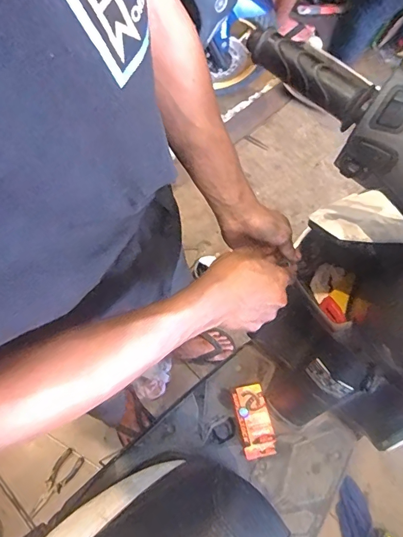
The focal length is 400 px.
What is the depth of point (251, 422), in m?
0.968
